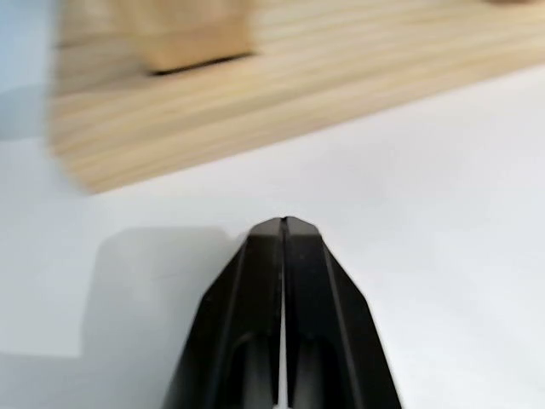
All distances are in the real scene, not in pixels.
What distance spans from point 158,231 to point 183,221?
0.01 meters

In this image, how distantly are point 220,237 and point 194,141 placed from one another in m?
0.05

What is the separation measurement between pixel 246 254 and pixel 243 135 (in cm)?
7.2

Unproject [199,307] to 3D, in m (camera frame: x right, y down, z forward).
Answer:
(-0.018, 0.022, 0.062)

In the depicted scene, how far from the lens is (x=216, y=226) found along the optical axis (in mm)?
106

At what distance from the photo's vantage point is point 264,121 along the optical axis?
123 millimetres

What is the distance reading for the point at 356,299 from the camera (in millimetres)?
62

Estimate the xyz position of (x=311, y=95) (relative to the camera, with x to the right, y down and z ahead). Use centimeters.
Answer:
(1.7, -5.8, 12.4)

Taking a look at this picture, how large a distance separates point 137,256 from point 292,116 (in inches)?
3.64

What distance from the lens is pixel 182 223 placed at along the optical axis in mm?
106

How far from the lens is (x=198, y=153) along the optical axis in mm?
120

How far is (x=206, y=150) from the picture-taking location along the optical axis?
120mm

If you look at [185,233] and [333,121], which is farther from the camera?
[333,121]

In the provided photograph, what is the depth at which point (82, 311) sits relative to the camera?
0.297ft

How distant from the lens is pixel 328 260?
69mm

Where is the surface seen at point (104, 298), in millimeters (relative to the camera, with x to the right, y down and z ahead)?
(-61, 29, 92)

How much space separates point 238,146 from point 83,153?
65 mm

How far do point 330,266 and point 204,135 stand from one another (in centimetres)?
8.5

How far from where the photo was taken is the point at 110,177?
0.11 meters
